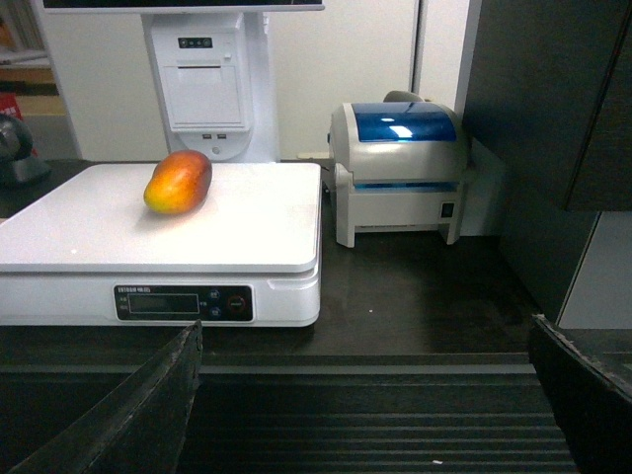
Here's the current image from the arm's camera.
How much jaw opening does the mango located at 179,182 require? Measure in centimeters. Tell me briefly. Measured across, the mango located at 179,182 comes to 6.2 cm.
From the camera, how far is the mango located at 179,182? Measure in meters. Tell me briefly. Looking through the camera, the mango located at 179,182 is about 0.429 m away.
